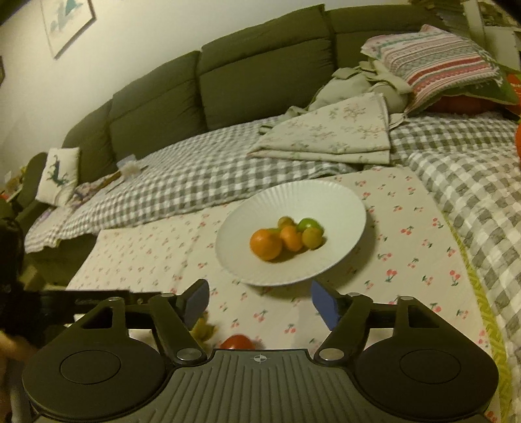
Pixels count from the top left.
Out of the dark red tomato and the striped pillow, which one is the farther away? -> striped pillow
Grasp planning: width of the yellow-green fruit at pixel column 312, row 235? (Unit: mm) Leave out the unit. -> 26
Find the distance between the plate and the camera. (Unit: mm) Leave out the unit. -> 359
how far away is the yellow-green fruit at pixel column 312, row 235 from the camera in this shot
(Unit: mm) Leave out the unit. -> 306
